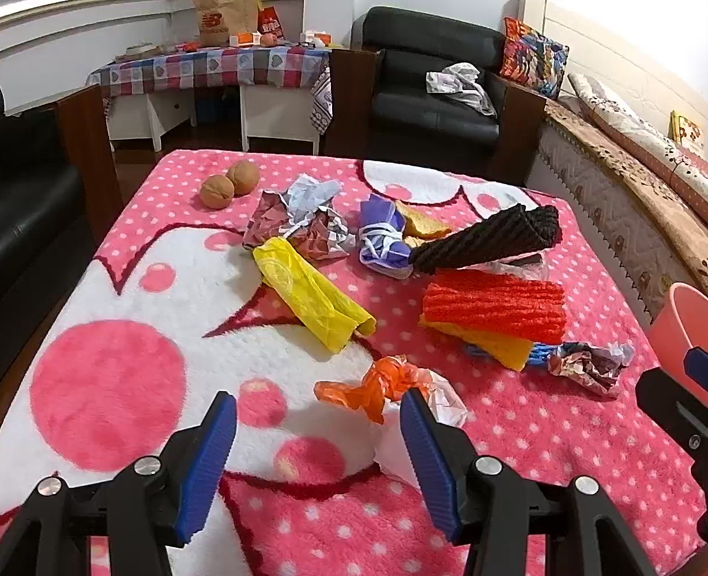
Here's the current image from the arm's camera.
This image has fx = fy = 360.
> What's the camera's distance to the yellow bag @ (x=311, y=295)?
about 21.8 cm
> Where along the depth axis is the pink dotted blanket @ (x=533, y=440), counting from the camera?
about 18.5 cm
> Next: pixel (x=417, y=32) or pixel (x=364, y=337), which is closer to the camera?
pixel (x=364, y=337)
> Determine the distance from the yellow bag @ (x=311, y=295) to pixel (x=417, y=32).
about 189.9 cm
